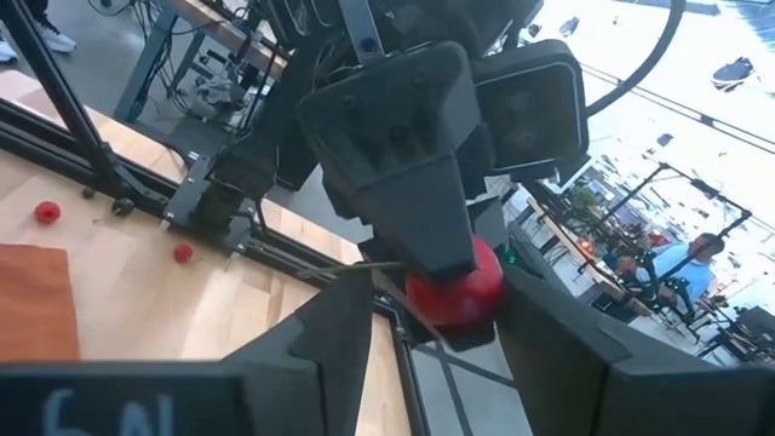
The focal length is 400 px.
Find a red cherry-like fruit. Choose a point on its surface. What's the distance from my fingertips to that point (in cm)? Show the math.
Where the fingertips would meet: pixel (426, 283), depth ≈ 10.9 cm
Red cherry-like fruit: pixel (455, 303), depth ≈ 9.8 cm
Forward = object depth − fingertip depth = 9.8 − 10.9 = -1.1 cm
Right of the fingertips ≈ 0.6 cm
Down from the fingertips ≈ 0.3 cm
Straight-line distance = √(forward² + right² + down²) = √((-1.1)² + 0.6² + 0.3²) = 1.3 cm
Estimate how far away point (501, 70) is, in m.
0.173
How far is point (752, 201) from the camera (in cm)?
329.4
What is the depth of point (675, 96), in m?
3.925
